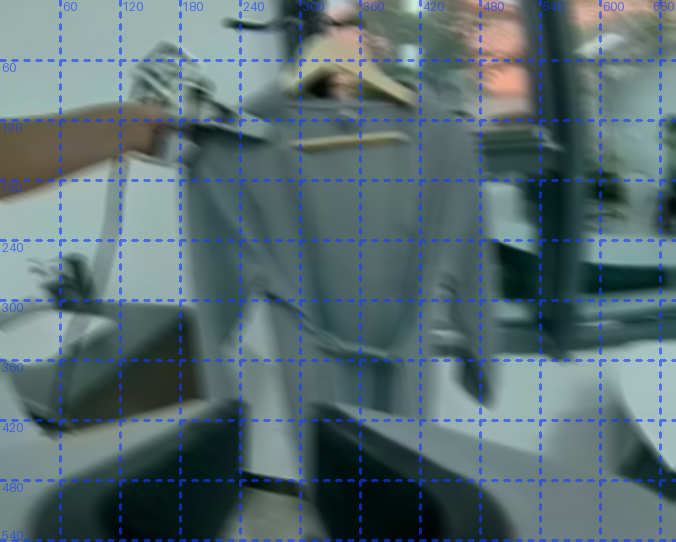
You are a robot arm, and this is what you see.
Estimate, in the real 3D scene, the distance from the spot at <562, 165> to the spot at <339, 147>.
74.8 cm
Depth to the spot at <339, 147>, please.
47.5 cm
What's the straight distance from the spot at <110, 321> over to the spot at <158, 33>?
78.3 cm
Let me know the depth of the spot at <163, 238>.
84.1 cm
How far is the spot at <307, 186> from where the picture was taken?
47.8 cm
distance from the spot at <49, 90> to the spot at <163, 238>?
64.3 cm
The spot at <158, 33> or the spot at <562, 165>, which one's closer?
The spot at <158, 33>
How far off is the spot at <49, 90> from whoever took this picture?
75.5 cm
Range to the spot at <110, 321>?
81.2 cm
